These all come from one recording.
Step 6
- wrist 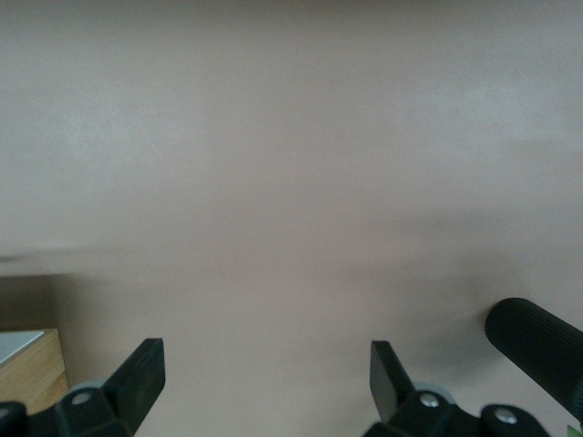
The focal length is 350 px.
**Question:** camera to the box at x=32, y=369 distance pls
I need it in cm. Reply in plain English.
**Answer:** The distance from the camera to the box at x=32, y=369 is 51 centimeters.

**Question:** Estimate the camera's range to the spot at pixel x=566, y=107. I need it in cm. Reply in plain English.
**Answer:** The z-distance from the camera to the spot at pixel x=566, y=107 is 53 centimeters.

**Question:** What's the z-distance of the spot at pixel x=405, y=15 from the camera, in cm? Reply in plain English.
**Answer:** Along the camera's viewing axis, the spot at pixel x=405, y=15 is 50 centimeters out.

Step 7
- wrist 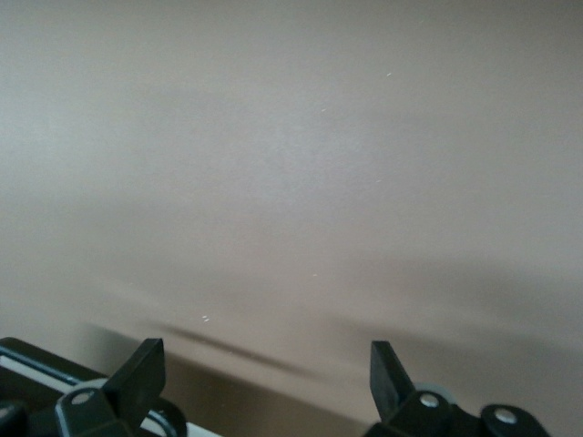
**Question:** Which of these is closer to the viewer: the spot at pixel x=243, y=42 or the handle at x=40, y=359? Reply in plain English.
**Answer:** The nearer to the camera, of the spot at pixel x=243, y=42 and the handle at x=40, y=359, is the handle at x=40, y=359.

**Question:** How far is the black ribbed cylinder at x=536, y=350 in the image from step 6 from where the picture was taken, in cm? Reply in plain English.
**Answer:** Seen from the camera, the black ribbed cylinder at x=536, y=350 in the image from step 6 lies at a depth of 48 centimeters.

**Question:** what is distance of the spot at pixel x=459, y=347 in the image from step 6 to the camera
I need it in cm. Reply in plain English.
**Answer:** The image puts the spot at pixel x=459, y=347 in the image from step 6 at a depth of 60 centimeters.

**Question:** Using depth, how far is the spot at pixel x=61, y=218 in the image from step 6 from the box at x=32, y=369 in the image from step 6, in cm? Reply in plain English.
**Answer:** The vector from the spot at pixel x=61, y=218 in the image from step 6 to the box at x=32, y=369 in the image from step 6 has a length of 22 centimeters.

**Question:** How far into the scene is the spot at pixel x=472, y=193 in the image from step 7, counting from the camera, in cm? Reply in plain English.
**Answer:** The spot at pixel x=472, y=193 in the image from step 7 has a depth from the camera of 28 centimeters.

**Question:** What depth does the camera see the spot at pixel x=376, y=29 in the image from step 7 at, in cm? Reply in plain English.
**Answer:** From where the picture was taken, the spot at pixel x=376, y=29 in the image from step 7 is about 30 centimeters away.

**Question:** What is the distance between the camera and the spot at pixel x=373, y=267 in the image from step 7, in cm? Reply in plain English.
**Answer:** In camera coordinates, the spot at pixel x=373, y=267 in the image from step 7 has a depth of 31 centimeters.

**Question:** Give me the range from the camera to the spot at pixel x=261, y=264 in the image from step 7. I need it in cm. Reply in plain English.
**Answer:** The distance from the camera to the spot at pixel x=261, y=264 in the image from step 7 is 34 centimeters.

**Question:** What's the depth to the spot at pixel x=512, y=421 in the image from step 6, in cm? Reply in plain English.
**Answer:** The depth of the spot at pixel x=512, y=421 in the image from step 6 is 9 centimeters.

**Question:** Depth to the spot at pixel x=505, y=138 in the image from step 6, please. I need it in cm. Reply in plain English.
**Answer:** The spot at pixel x=505, y=138 in the image from step 6 lies at roughly 54 centimeters from the camera.

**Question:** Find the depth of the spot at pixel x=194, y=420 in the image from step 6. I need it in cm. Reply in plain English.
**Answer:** The camera sees the spot at pixel x=194, y=420 in the image from step 6 at a depth of 60 centimeters.

